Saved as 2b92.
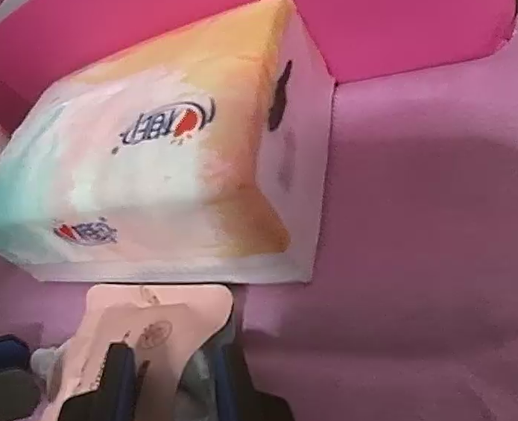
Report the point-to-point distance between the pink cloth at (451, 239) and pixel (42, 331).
0.162 metres.
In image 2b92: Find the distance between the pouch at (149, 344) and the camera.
0.127 metres.
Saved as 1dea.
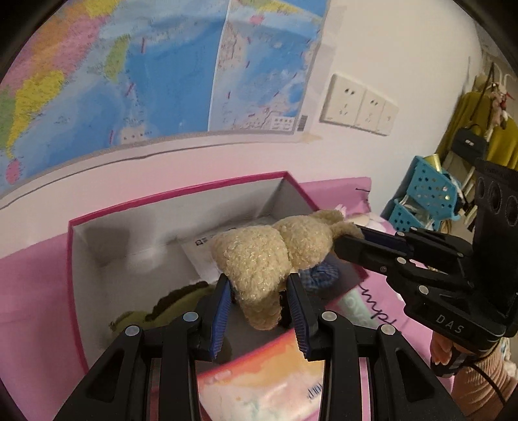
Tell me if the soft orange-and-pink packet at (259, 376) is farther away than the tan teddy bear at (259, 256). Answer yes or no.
Yes.
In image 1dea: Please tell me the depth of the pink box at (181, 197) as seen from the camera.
0.210 metres.
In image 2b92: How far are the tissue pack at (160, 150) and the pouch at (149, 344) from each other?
0.056 metres.
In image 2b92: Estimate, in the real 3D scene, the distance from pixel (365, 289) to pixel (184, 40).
0.099 metres.
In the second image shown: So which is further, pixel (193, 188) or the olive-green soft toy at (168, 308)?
Pixel (193, 188).
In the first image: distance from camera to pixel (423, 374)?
0.105 metres.
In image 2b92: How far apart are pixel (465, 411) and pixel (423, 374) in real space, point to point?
0.015 metres.
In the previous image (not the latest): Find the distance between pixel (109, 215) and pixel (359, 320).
0.075 metres.
